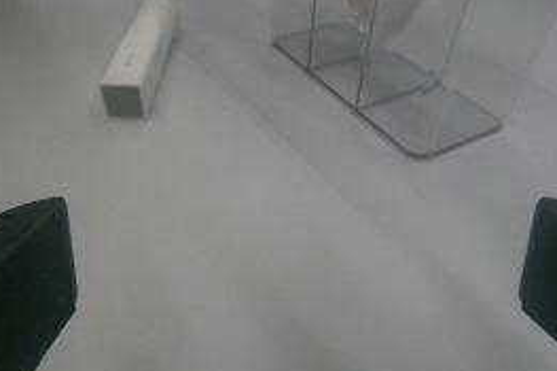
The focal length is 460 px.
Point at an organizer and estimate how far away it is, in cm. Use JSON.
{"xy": [390, 32], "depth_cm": 18.3}
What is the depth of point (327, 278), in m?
0.15
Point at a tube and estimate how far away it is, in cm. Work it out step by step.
Pixel: (140, 56)
Edge pixels: (117, 48), (163, 65)
Size in the image = sqrt((163 - 117)**2 + (65 - 48)**2) = 49 px
Actual size ~ 2.3 cm
Depth = focal length * actual size / size in the image = 460 * 2.3 / 49 = 21.6 cm
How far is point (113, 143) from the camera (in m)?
0.20
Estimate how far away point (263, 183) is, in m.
0.19
